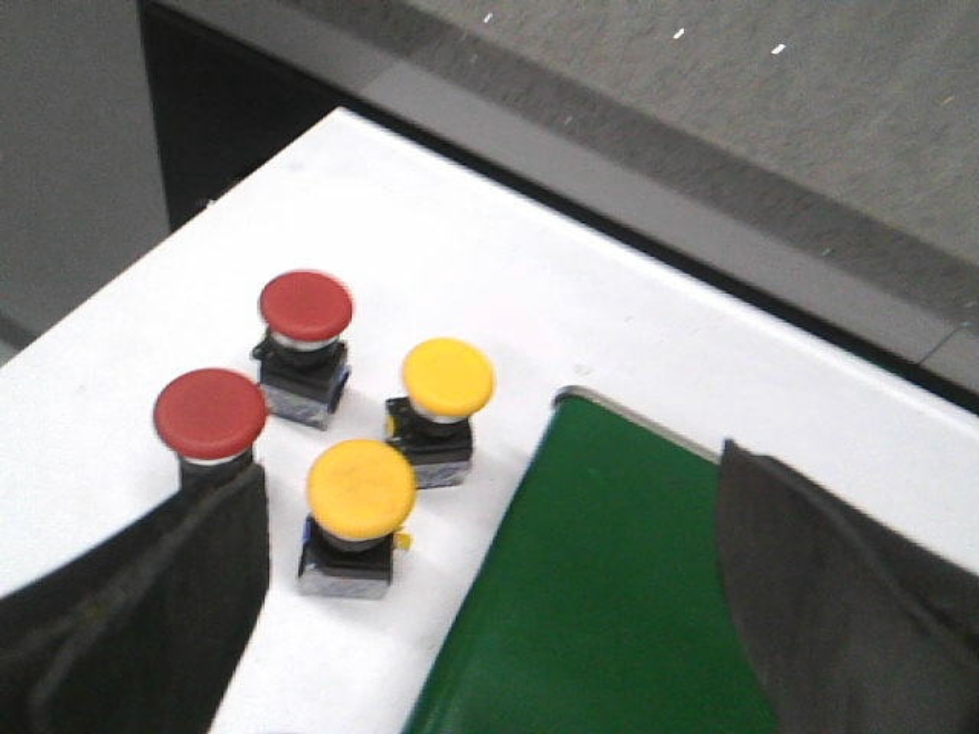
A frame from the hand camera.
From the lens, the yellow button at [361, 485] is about 26.0 cm away.
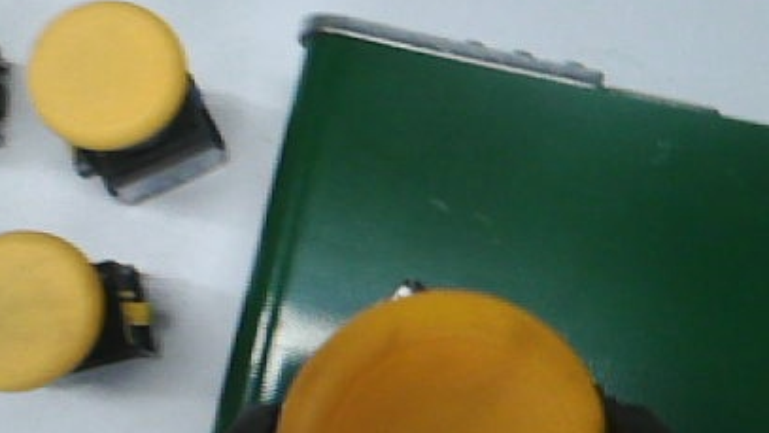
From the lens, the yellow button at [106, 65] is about 23.0 cm away.
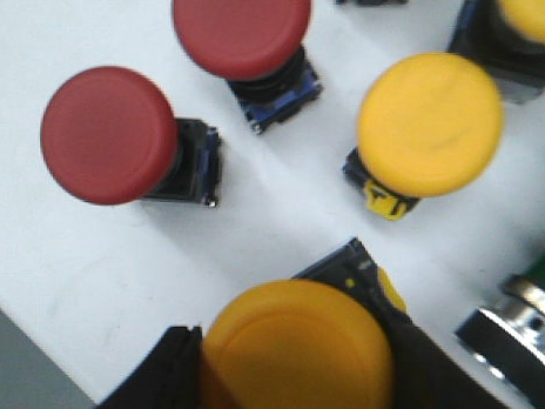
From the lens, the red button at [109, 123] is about 15.8 cm away.
